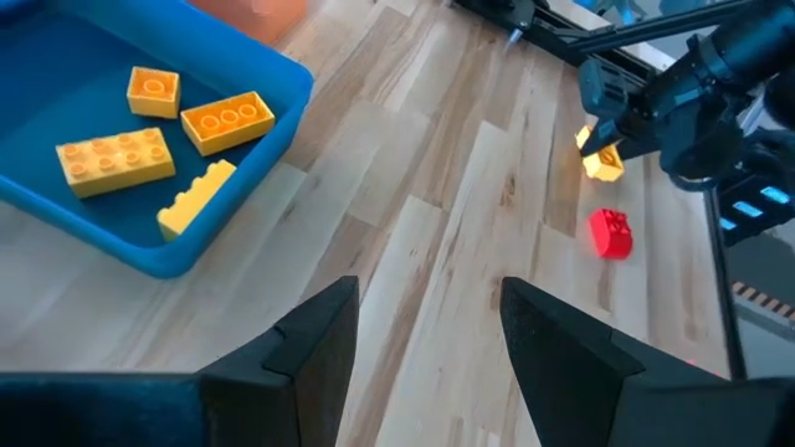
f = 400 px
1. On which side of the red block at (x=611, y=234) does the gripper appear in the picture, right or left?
left
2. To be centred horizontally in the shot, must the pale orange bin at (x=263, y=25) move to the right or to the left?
right
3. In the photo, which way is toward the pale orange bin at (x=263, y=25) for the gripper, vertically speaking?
up
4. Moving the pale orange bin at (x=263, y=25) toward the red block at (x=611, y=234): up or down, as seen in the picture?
down
